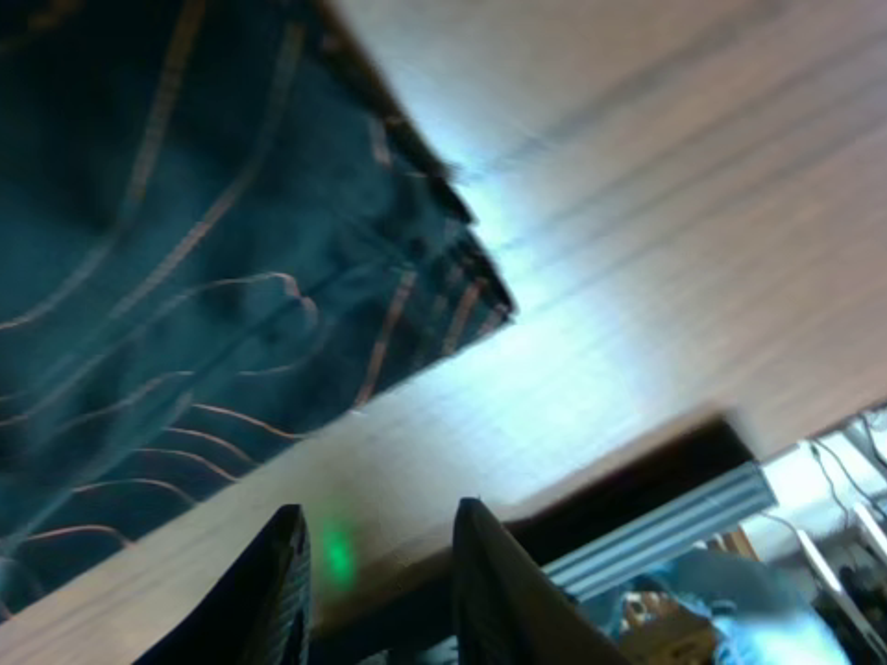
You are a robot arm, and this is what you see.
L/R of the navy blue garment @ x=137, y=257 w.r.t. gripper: Left
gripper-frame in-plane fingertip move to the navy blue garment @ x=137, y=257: 5.2 centimeters left, 3.2 centimeters up
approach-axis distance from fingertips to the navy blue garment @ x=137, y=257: 5.1 centimeters
